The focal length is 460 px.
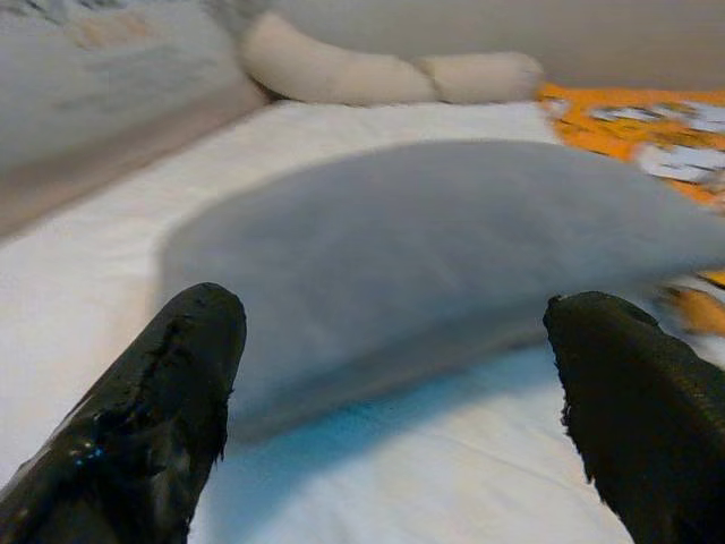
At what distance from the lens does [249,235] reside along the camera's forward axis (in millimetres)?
263

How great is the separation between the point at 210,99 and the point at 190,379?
1019mm

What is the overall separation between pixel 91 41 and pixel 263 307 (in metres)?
0.724

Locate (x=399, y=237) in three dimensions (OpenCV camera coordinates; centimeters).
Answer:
(2.1, -1.8, 26.0)

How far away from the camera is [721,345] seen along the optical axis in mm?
350

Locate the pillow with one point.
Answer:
(431, 249)

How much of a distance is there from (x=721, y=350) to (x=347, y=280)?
302 millimetres

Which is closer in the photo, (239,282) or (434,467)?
(239,282)

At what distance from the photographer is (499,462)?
29.0cm

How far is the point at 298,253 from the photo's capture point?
0.824ft

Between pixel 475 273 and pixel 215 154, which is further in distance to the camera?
pixel 215 154

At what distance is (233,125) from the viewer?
1.018m

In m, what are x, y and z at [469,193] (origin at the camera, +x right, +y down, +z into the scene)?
(0.068, -0.048, 0.289)

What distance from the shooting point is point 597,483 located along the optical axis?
0.270 ft

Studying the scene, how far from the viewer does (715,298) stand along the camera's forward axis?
1.289 feet

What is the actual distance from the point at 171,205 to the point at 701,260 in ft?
2.025

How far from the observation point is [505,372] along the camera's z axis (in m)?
0.351

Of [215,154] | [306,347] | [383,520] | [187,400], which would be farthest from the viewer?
[215,154]
